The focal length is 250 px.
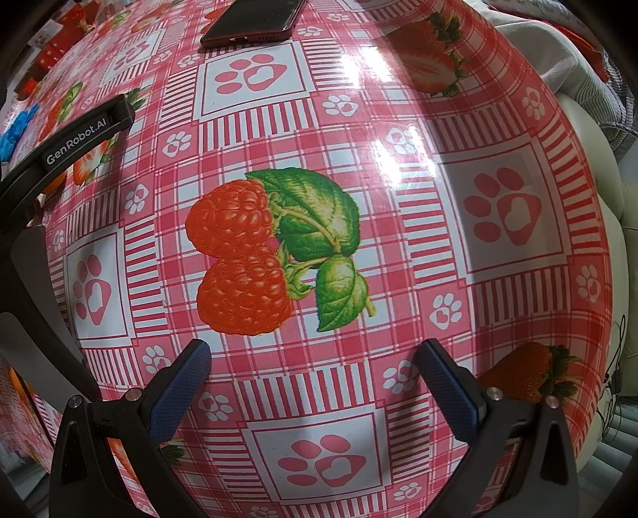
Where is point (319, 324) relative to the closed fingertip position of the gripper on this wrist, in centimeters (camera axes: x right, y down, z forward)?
(0.2, -0.8, 0.3)

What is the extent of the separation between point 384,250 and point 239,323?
92mm

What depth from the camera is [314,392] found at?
0.423 feet

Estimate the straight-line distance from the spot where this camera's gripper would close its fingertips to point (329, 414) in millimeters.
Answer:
48

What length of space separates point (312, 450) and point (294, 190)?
0.161 metres

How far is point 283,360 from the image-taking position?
131 millimetres

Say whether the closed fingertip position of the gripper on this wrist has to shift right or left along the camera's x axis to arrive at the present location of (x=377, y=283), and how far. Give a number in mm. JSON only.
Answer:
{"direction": "right", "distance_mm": 34}

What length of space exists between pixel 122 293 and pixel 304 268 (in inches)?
5.16

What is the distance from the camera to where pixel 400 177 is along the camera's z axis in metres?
0.139

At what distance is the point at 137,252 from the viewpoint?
0.137 m

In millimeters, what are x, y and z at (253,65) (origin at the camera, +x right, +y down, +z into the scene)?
(-51, -173, 147)

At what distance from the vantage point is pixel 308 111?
5.63 inches

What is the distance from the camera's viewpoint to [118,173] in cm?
14.1

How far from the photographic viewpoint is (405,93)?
0.142 meters

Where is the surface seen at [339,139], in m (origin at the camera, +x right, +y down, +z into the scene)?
(0.017, -0.086, 0.141)

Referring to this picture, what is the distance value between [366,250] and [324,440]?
118 millimetres

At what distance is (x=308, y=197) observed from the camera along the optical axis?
5.39 inches

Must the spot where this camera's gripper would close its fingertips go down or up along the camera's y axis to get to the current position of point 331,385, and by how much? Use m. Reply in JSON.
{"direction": "down", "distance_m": 0.027}

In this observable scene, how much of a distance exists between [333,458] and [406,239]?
0.146m

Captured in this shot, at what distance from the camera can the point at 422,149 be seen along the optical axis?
0.462 feet

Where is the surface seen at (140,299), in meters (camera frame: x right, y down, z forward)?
(-0.116, 0.018, 0.134)

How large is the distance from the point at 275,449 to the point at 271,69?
0.909 feet
